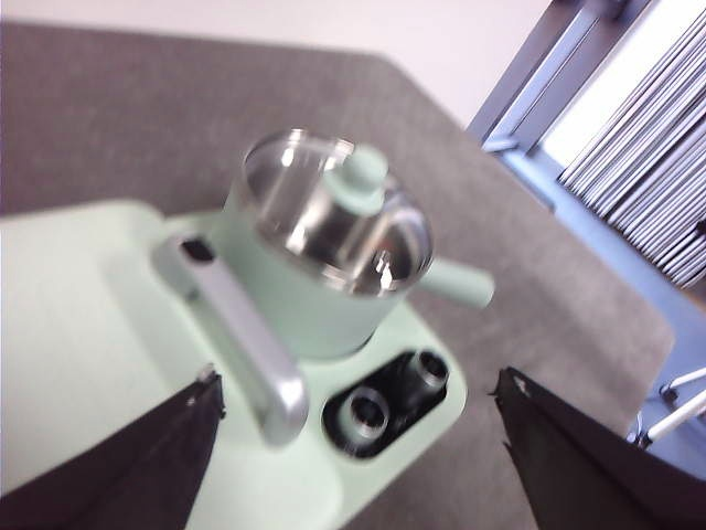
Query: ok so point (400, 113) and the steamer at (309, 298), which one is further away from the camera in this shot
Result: point (400, 113)
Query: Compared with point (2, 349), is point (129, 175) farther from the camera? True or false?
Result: true
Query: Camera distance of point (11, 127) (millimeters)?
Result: ~471 mm
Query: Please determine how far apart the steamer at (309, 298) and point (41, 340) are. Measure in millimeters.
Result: ~149 mm
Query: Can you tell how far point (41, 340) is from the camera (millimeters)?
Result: ~263 mm
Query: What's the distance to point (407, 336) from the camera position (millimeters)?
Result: ~449 mm
